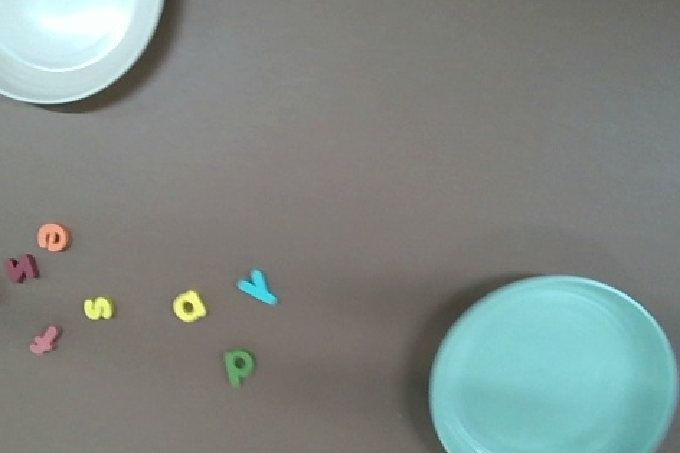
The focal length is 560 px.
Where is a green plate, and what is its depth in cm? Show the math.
Location: (553, 377)
Endpoints: (431, 388), (676, 388)
Size in the image = 676 − 431 = 245 px
True size ≈ 19.6 cm
Depth = focal length × true size ÷ size in the image = 560 × 19.6 ÷ 245 = 44.8 cm
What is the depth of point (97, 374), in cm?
52.0
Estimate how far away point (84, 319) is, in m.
0.51
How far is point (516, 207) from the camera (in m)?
0.46
